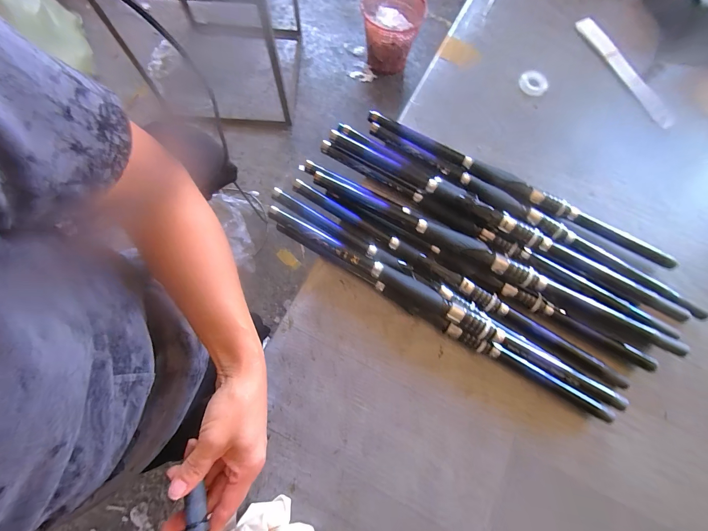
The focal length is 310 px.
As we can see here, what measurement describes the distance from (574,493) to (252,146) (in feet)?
4.875

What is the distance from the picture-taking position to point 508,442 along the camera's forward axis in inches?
16.14

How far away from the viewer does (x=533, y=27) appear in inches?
23.38

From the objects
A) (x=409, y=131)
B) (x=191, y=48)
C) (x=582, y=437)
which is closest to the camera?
(x=582, y=437)

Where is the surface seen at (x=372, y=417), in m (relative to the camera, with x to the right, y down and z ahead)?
(0.025, 0.201, 0.413)

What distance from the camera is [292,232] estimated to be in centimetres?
45.3

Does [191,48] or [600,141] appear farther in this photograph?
[191,48]

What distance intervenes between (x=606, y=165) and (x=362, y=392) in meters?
0.549

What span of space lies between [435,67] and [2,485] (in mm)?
714

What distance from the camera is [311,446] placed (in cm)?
40.2

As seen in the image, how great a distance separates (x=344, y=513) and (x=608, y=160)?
676mm

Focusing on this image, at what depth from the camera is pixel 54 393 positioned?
0.550 ft

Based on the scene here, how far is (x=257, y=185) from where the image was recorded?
136.1cm

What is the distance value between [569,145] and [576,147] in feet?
0.041

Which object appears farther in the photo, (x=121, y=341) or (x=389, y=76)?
(x=389, y=76)

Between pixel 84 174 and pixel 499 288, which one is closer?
pixel 84 174

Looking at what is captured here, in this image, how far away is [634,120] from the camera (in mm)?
562

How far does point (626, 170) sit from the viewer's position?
1.733 feet

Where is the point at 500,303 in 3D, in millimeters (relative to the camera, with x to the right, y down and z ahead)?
(205, 53, 437)

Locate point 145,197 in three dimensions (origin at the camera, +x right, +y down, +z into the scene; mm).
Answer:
(-173, -56, 259)

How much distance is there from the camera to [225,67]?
1488 mm

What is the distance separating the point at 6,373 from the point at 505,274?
468mm

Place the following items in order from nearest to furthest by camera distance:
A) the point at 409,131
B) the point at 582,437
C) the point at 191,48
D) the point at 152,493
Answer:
1. the point at 582,437
2. the point at 409,131
3. the point at 152,493
4. the point at 191,48
